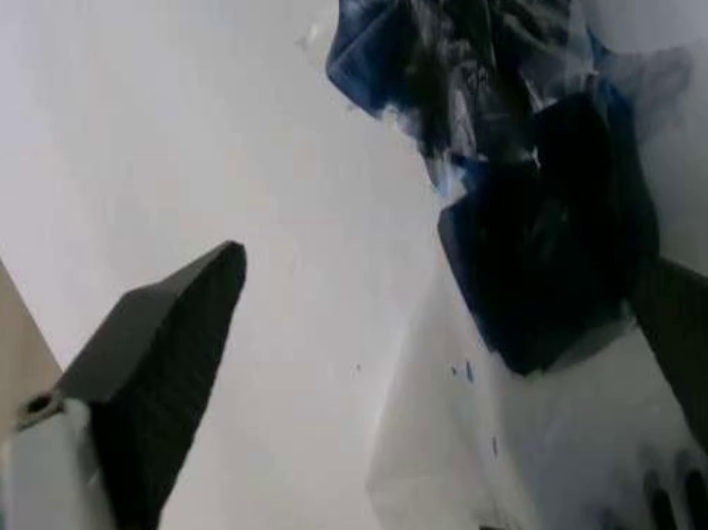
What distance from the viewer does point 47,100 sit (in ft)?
1.242

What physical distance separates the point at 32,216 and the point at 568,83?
0.589 m

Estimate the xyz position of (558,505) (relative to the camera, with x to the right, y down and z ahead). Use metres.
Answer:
(0.061, 0.054, 0.136)

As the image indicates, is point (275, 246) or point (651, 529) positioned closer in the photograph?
point (651, 529)

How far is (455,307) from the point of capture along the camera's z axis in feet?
0.493

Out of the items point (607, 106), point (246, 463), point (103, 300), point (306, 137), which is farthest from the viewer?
point (103, 300)

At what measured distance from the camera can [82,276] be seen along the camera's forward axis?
485 millimetres

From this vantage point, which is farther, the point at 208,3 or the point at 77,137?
the point at 77,137

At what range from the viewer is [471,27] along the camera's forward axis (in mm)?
107

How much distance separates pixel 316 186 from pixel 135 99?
150 millimetres

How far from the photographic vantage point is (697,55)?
0.097 m

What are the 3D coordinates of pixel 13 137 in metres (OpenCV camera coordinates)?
(-0.333, -0.094, 0.471)

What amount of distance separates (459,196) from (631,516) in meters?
0.085

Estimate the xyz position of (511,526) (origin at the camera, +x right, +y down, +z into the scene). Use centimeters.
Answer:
(5.3, 6.5, 15.3)

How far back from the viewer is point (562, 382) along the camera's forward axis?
0.128 m

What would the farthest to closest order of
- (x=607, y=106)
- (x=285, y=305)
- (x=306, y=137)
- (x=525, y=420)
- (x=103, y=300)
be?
(x=103, y=300) → (x=285, y=305) → (x=306, y=137) → (x=525, y=420) → (x=607, y=106)

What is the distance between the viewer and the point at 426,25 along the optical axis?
114 mm

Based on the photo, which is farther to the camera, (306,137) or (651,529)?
(306,137)

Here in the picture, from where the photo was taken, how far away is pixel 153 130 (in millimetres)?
284

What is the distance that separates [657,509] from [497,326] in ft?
0.201

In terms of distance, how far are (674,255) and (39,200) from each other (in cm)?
55.4

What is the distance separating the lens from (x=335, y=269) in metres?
0.215
